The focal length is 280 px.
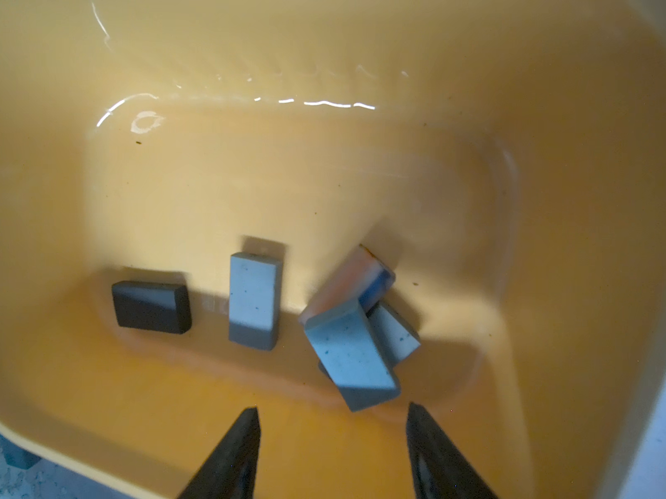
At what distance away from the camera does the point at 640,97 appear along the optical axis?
2.54 inches

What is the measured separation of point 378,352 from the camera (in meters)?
0.115

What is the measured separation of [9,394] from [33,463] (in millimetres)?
166

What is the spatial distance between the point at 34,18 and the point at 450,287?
186mm

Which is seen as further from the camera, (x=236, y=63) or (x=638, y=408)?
(x=236, y=63)

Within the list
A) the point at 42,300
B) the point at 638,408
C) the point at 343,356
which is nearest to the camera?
the point at 638,408

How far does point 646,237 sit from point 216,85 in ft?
0.519

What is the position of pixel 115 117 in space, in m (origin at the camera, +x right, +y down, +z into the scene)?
(-0.114, -0.064, 0.146)

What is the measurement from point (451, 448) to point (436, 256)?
2.88 inches

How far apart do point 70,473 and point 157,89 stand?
0.922 ft

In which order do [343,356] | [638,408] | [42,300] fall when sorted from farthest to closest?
[42,300] > [343,356] > [638,408]

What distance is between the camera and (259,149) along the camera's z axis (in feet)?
0.450

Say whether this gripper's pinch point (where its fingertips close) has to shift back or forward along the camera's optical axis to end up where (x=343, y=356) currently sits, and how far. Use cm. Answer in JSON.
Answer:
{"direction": "forward", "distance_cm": 2.2}

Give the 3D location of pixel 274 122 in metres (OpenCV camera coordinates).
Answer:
(-0.028, -0.056, 0.133)

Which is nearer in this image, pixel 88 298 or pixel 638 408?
pixel 638 408

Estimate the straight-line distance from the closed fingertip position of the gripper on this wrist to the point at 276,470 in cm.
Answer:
4.3

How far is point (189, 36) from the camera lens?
0.365 feet

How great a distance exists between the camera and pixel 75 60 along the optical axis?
119 mm

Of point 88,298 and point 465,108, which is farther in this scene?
point 88,298

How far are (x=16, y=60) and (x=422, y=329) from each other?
0.644 ft

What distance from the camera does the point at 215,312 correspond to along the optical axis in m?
0.155

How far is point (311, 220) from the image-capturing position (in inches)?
5.38

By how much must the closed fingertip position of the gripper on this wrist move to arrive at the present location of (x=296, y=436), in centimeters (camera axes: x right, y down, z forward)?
(-1.5, 2.8, 3.5)

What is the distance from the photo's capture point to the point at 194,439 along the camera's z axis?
0.396 feet

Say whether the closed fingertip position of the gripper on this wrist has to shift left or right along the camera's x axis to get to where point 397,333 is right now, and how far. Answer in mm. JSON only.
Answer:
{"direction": "right", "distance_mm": 31}

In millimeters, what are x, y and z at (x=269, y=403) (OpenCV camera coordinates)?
(-34, 75, 143)

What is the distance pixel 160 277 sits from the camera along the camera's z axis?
0.159 m
